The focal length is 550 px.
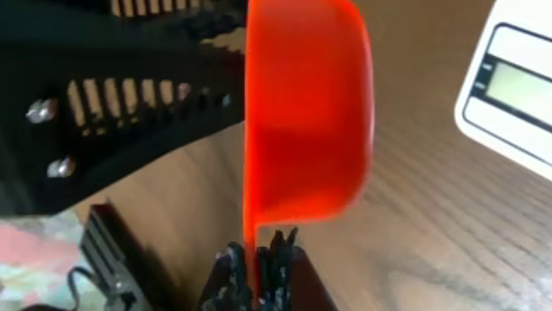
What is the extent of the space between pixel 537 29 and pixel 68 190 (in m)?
0.23

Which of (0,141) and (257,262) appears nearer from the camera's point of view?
(257,262)

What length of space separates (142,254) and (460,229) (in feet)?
1.18

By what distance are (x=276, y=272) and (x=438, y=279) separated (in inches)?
10.36

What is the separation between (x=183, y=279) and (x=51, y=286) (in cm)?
74.2

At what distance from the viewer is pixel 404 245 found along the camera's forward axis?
13.58 inches

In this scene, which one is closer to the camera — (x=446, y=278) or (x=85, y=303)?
(x=446, y=278)

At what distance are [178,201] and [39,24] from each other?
41.6 cm

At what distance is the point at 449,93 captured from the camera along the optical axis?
321mm

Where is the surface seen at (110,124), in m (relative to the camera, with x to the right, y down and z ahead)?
(-0.047, -0.009, 0.153)

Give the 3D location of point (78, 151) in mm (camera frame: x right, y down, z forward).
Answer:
(-55, -1, 150)

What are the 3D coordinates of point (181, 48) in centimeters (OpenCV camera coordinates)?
(-2.4, -2.7, 13.5)

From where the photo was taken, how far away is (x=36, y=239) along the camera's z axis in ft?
3.43

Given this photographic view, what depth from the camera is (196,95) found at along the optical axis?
15.2cm

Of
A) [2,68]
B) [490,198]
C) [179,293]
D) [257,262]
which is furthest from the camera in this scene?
[179,293]

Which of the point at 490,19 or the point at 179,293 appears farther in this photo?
the point at 179,293

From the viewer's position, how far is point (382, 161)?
0.36m

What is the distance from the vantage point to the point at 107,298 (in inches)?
21.66

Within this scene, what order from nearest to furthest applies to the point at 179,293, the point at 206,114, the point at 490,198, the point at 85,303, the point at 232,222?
the point at 206,114, the point at 490,198, the point at 232,222, the point at 179,293, the point at 85,303

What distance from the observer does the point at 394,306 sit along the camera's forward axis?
350 millimetres

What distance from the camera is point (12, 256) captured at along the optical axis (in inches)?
40.96

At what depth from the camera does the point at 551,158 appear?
0.876ft

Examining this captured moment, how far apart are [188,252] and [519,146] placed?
1.065 feet
